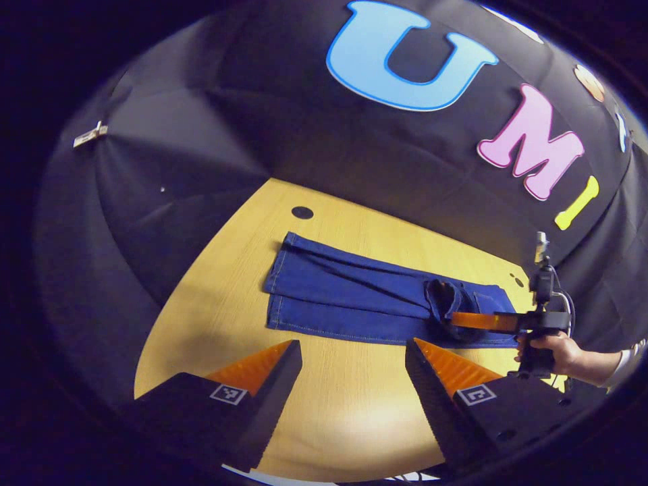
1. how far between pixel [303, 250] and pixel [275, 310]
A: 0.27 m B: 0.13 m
B: 0.13 m
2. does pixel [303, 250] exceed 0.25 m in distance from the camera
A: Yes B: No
A: Yes
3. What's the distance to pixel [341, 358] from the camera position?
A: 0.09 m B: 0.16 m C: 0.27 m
C: 0.27 m
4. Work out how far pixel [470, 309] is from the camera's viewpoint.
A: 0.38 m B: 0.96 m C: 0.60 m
A: 0.38 m
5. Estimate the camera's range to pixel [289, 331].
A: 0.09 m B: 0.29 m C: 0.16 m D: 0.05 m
B: 0.29 m
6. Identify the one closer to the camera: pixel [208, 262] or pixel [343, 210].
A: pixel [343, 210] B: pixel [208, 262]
B: pixel [208, 262]
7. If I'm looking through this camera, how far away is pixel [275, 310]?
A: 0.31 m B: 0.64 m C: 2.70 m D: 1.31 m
A: 0.31 m
